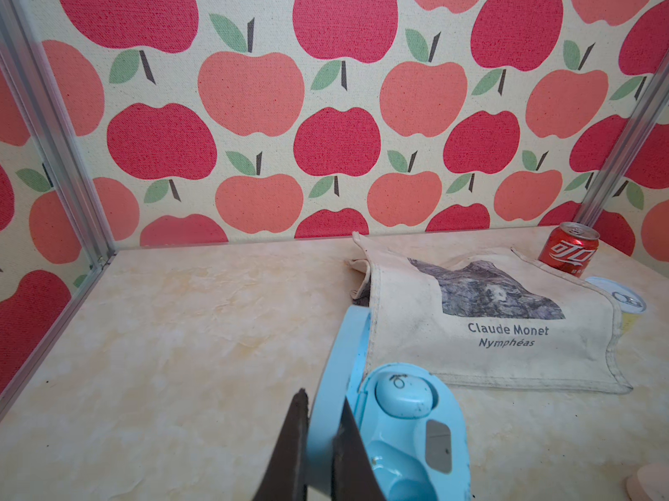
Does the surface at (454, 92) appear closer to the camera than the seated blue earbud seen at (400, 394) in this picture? No
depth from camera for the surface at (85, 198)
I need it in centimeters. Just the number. 49.9
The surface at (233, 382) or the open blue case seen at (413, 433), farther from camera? surface at (233, 382)
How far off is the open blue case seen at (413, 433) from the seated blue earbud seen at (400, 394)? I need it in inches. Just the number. 0.5
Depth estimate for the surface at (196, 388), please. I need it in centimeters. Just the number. 34.0
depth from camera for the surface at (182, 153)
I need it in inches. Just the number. 20.6
